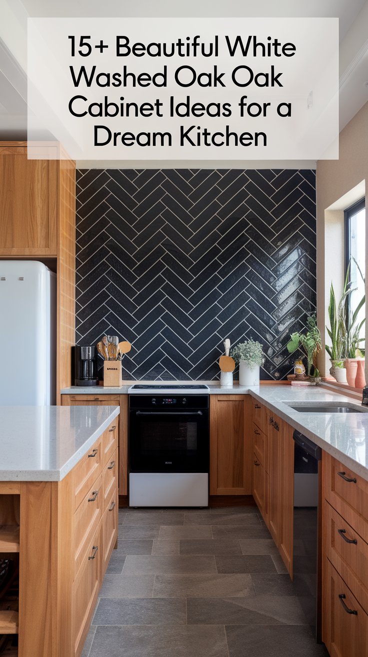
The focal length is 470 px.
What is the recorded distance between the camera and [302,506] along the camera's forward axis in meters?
2.05

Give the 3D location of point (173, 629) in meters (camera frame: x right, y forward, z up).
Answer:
(-0.05, 2.01, -1.29)

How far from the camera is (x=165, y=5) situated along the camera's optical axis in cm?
254

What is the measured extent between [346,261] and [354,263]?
14cm

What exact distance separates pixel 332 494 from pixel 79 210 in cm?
319

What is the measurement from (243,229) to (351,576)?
120 inches

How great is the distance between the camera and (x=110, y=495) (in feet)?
7.89

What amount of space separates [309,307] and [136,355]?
1.55 metres

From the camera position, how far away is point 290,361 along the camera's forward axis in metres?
4.03

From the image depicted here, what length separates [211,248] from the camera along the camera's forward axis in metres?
4.04

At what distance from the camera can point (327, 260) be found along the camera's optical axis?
382 centimetres

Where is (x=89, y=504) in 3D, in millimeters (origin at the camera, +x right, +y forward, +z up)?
(-370, 1829, -686)

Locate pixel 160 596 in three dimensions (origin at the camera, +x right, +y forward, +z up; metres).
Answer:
(-0.12, 2.27, -1.30)

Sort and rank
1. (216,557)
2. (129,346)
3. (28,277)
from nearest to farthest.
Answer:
(216,557), (28,277), (129,346)

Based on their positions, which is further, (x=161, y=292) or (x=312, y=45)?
(x=161, y=292)

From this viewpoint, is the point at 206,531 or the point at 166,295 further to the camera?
the point at 166,295

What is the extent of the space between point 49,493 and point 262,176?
3406 mm

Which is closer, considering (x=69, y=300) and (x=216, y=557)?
(x=216, y=557)

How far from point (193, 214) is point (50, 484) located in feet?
10.1

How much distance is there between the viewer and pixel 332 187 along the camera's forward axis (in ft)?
11.8

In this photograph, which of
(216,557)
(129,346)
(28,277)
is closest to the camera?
(216,557)

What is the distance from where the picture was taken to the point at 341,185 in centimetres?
338

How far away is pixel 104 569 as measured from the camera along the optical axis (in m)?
2.21
